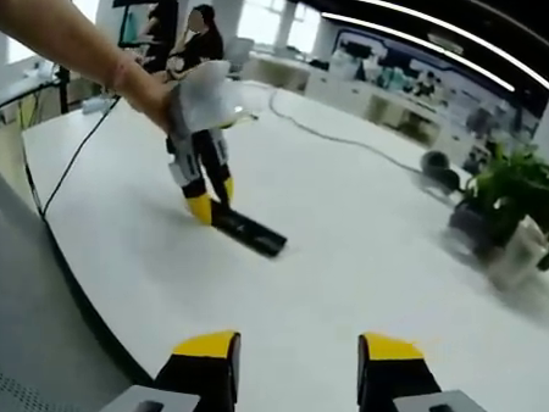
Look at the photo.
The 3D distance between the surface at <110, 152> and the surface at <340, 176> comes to 0.50m.
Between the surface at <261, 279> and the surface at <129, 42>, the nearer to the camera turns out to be the surface at <261, 279>.
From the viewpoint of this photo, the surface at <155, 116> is 0.27m away.
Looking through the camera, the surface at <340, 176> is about 0.55m away.
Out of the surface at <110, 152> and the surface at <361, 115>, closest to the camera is the surface at <110, 152>.
